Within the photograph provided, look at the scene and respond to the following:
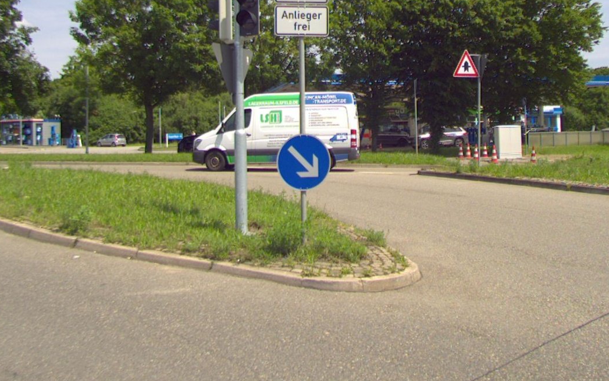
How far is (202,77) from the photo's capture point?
96.4 ft

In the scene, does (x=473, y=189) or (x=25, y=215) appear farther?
(x=473, y=189)

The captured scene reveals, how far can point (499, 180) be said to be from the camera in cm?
1447

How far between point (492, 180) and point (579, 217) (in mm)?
5474

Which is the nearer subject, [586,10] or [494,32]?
[494,32]

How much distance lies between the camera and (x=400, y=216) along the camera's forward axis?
31.2ft

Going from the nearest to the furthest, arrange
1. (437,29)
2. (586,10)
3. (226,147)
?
(226,147), (586,10), (437,29)

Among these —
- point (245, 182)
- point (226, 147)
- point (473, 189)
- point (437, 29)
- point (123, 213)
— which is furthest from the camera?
point (437, 29)

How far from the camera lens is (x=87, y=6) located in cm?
3259

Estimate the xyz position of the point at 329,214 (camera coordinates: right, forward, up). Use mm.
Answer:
(417, 9772, -366)

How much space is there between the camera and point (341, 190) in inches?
525

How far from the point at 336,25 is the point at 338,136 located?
12123 mm

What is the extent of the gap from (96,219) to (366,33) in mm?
26039

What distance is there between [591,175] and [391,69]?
57.8ft

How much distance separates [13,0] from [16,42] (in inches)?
103

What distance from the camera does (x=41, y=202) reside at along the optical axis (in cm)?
858

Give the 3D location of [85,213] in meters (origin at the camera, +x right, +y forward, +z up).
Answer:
(-2.64, 7.04, -0.26)

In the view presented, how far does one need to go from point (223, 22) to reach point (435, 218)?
4439 millimetres

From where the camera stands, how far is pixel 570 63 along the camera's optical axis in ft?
96.9

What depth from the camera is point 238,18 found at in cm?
690

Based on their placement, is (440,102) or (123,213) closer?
(123,213)

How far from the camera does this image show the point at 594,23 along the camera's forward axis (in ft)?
97.0

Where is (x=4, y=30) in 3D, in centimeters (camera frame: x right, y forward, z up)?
(-1838, 3451, 943)
